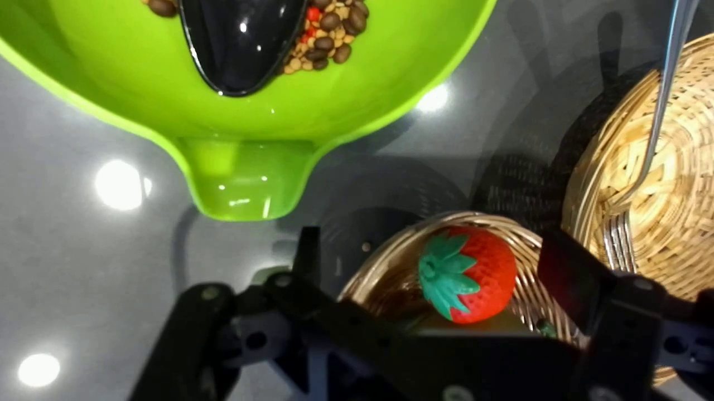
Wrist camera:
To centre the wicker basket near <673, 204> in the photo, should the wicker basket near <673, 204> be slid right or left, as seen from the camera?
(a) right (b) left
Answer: (b) left
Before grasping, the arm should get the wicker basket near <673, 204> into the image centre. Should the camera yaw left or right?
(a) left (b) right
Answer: (b) right
